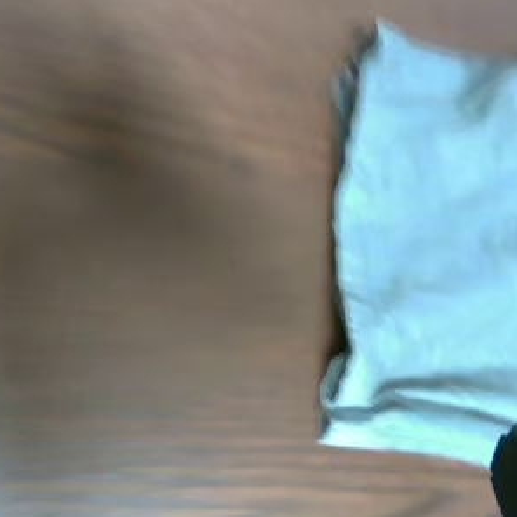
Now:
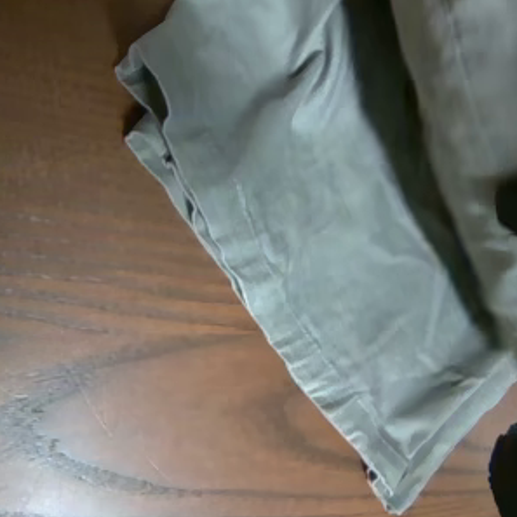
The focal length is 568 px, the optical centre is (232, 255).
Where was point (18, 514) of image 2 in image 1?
out of view
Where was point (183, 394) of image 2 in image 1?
out of view
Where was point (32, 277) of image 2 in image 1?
[56, 481]
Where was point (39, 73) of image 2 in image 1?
[55, 309]
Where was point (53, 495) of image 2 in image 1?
out of view
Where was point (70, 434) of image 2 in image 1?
out of view
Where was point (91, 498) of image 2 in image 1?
out of view
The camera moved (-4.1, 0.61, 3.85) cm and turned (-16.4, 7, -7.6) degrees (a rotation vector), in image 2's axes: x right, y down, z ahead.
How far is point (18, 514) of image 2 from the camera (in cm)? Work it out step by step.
In image 1: out of view, so can't triangulate
Estimated depth ≈ 22.3 cm
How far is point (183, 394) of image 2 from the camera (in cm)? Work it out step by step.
In image 1: out of view, so can't triangulate
Estimated depth ≈ 24.9 cm
